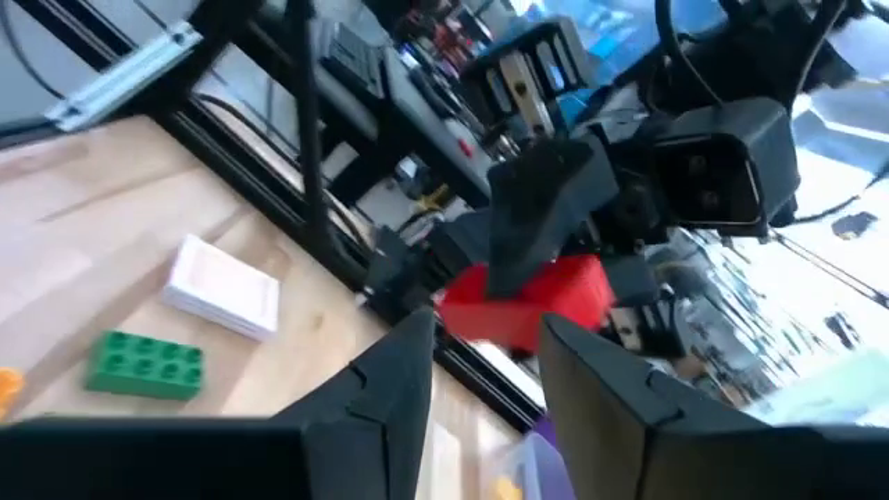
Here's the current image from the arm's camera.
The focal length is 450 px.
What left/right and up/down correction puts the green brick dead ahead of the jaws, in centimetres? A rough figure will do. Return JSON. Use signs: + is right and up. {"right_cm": -20, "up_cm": -11}
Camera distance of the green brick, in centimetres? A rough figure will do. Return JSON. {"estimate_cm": 28}
